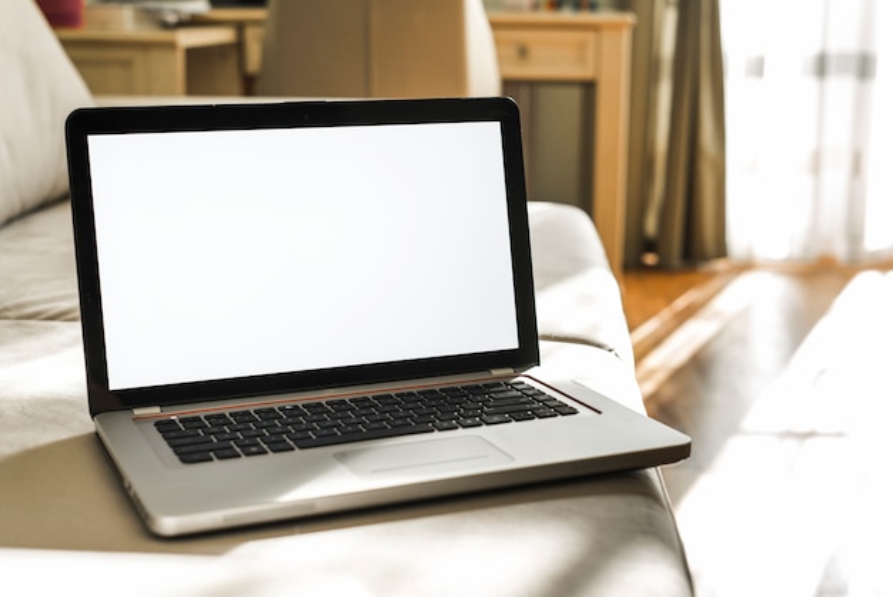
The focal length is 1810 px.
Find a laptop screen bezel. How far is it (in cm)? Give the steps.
Pixel: (288, 119)
Edge pixels: (79, 247), (528, 230)
Size in pixels = √((528 − 79)² + (247 − 230)²) = 449 px
Physical size ≈ 33.1 cm
Distance from the camera = focal length × physical size ÷ size in pixels = 1810 × 33.1 ÷ 449 = 133.4 cm
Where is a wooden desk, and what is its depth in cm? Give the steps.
Pixel: (515, 56)
Edge pixels: (62, 39), (626, 99)
Size in pixels = √((626 − 62)² + (99 − 39)²) = 567 px
Physical size ≈ 107.7 cm
Distance from the camera = focal length × physical size ÷ size in pixels = 1810 × 107.7 ÷ 567 = 343.8 cm
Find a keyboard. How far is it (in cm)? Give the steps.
Pixel: (354, 419)
Edge pixels: (166, 439), (574, 407)
Size in pixels = √((574 − 166)² + (439 − 407)²) = 409 px
Physical size ≈ 27.6 cm
Distance from the camera = focal length × physical size ÷ size in pixels = 1810 × 27.6 ÷ 409 = 122.1 cm
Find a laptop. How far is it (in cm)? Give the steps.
Pixel: (323, 313)
Edge pixels: (74, 232), (686, 437)
Size in pixels = √((686 − 74)² + (437 − 232)²) = 645 px
Physical size ≈ 46.9 cm
Distance from the camera = focal length × physical size ÷ size in pixels = 1810 × 46.9 ÷ 645 = 131.6 cm
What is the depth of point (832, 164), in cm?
399.8
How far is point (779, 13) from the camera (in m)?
3.916
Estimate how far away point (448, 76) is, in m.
3.057
